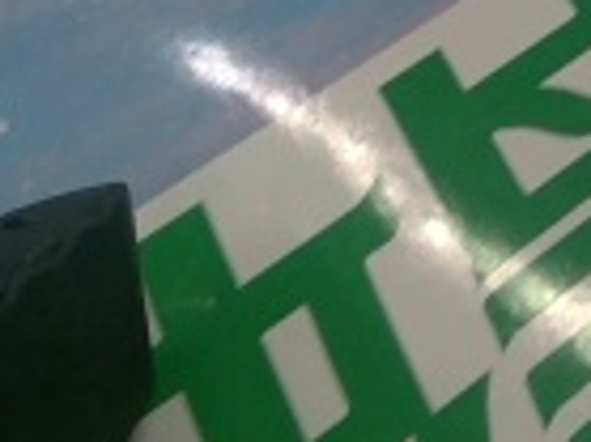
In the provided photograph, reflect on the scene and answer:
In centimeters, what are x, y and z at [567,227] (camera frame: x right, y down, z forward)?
(2.8, 0.1, 9.1)

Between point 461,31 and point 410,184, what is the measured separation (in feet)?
0.065

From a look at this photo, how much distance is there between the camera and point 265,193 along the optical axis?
0.328 feet

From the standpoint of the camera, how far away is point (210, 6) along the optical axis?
112mm

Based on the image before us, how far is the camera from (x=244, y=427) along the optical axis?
92 mm

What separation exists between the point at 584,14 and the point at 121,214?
5.4 cm

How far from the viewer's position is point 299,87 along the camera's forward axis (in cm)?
10.4

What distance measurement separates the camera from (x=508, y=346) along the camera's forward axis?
88 millimetres

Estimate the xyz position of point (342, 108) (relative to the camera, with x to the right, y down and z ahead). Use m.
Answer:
(0.005, -0.012, 0.102)

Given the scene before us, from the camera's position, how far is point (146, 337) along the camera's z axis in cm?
9.2

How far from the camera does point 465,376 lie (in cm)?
8.8

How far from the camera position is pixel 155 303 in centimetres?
9.8

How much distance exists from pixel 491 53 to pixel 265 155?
27mm

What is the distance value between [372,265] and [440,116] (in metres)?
0.018

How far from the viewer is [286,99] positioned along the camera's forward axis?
10.4 cm

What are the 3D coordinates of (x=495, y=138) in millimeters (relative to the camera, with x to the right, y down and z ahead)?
(21, -9, 97)
